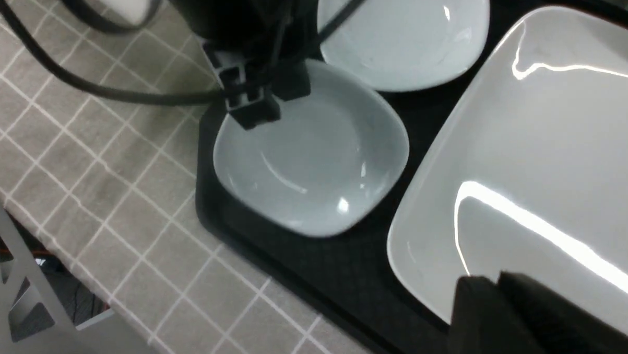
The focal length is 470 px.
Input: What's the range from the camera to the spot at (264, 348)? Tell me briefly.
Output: 355 millimeters from the camera.
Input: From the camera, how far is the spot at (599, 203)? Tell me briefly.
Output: The camera is 325 millimeters from the spot at (599, 203).
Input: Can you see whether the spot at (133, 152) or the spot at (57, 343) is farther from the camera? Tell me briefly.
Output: The more distant is the spot at (57, 343).
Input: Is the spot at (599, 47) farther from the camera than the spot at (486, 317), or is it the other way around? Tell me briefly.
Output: Looks like the spot at (599, 47).
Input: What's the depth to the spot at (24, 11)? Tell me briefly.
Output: 473 millimeters from the camera.
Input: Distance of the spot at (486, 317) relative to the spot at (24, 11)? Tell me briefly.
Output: Roughly 533 millimeters.
